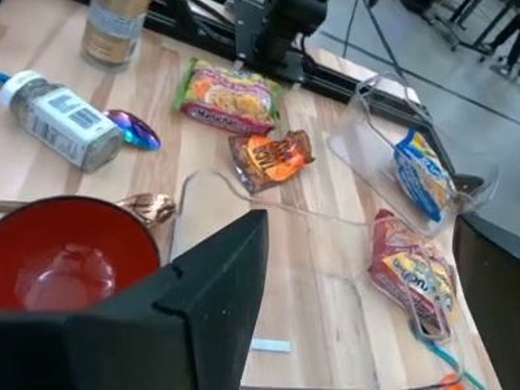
> I want a half-size crop that includes the jar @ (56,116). Which half do I discard, right or left?
1. right 2. left
1
> Suppose a tracker confused the two and placed the packet @ (269,160) at the white cap @ (25,77)'s location. In the image, is its error toward the right or left?
1. left 2. right
1
> In standard image coordinates, is the x value of the jar less than half the image width?
1. no 2. yes
2
> To shift the view from the white cap @ (25,77) toward the packet @ (269,160), should the camera pan left or right?
1. right 2. left
1
> Were the photo printed and hung upside down on a wall, which of the packet @ (269,160) or the white cap @ (25,77) would be seen nearer the ceiling?
1. the white cap 2. the packet
2
